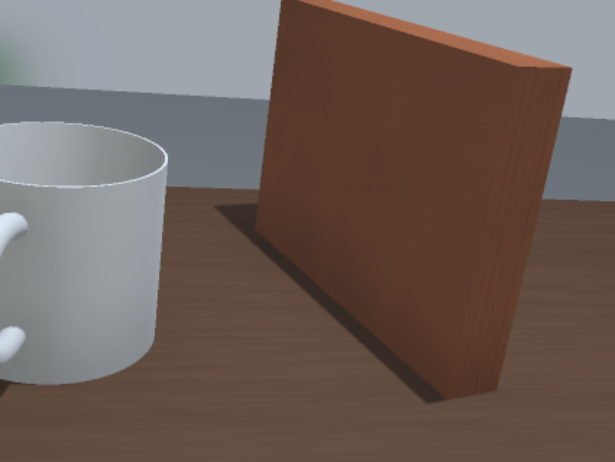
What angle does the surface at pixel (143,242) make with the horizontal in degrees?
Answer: 90°.
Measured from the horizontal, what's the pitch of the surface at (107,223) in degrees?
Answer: 90°.
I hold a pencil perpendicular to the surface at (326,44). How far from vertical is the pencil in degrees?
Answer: 90°.
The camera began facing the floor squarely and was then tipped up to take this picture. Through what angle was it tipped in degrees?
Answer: 69°.
